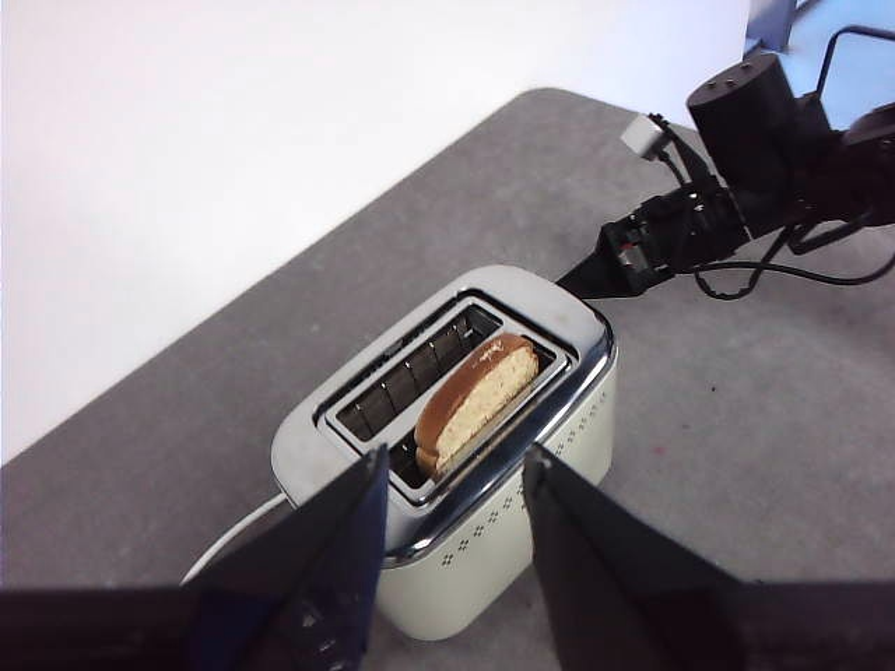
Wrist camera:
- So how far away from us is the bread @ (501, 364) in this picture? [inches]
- That's 16.7 inches.
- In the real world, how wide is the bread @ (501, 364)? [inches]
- About 1.6 inches across.
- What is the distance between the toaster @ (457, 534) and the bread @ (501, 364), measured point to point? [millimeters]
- Straight line: 113 millimeters.
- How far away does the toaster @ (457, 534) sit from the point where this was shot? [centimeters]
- Its depth is about 39.6 centimeters.
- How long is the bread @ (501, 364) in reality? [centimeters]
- Looks like 10.7 centimeters.
